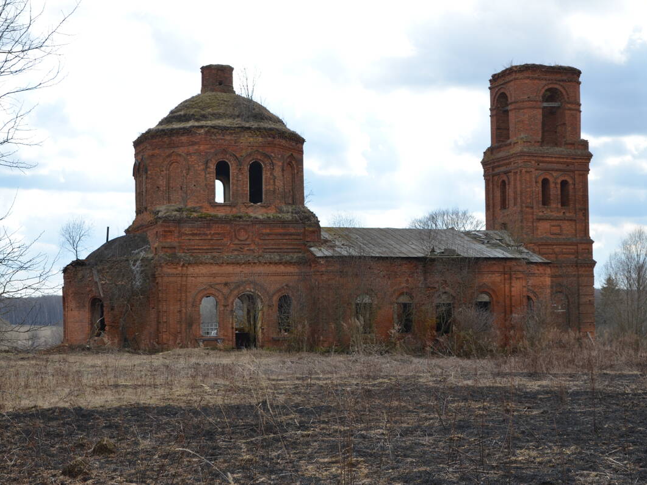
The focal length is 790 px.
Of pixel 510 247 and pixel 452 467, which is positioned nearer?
pixel 452 467

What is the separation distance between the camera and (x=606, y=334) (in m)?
35.0

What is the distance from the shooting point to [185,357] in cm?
2236

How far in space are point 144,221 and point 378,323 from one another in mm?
9253

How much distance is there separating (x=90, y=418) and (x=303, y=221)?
1769 centimetres

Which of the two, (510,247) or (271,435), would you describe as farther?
(510,247)

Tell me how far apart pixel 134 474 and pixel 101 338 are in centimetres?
1904

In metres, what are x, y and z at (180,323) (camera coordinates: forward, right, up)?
(26.46, -4.80, -2.73)

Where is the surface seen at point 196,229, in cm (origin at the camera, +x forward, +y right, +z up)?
(2707, -438, 46)

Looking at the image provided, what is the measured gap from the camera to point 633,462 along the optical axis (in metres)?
8.29

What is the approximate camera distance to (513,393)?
530 inches

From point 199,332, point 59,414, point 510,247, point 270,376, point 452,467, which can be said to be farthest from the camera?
point 510,247

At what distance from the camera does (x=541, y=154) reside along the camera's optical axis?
114 ft

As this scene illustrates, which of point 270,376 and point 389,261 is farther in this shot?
point 389,261

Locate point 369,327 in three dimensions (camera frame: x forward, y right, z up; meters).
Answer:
(27.78, 1.62, -3.01)

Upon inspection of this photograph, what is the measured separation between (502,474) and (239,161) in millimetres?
21650

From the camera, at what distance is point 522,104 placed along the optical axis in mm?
34357

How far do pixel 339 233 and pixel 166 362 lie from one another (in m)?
11.2

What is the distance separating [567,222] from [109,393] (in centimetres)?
2639

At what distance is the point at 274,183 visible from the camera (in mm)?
28689

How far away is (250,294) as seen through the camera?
2810cm

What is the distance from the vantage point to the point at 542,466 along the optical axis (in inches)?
323

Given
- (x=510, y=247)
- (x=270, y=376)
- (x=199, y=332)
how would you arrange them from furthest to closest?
(x=510, y=247) → (x=199, y=332) → (x=270, y=376)
